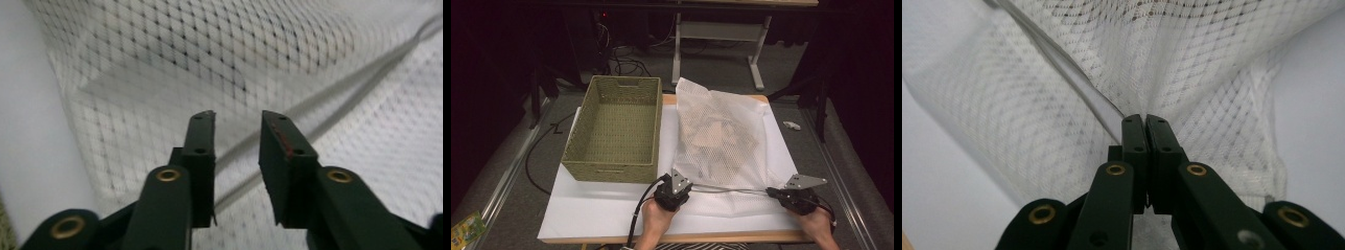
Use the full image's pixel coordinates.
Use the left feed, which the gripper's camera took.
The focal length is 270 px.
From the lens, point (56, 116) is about 0.172 m away.
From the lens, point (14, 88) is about 0.186 m away.
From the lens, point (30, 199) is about 0.141 m away.
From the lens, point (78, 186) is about 0.145 m away.
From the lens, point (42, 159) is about 0.155 m away.
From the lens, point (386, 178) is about 0.149 m away.
